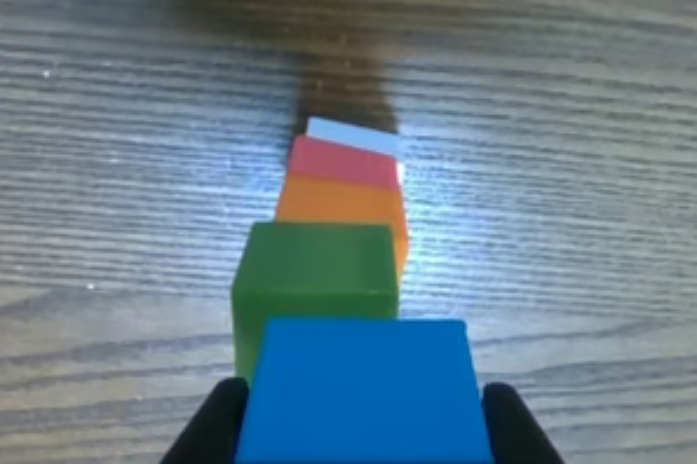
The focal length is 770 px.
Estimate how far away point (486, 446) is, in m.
0.08
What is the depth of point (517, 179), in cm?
22.0
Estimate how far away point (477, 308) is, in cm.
23.4
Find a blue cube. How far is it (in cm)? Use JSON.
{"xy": [367, 462], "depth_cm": 7.8}
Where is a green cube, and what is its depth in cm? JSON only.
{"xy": [341, 273], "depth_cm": 12.6}
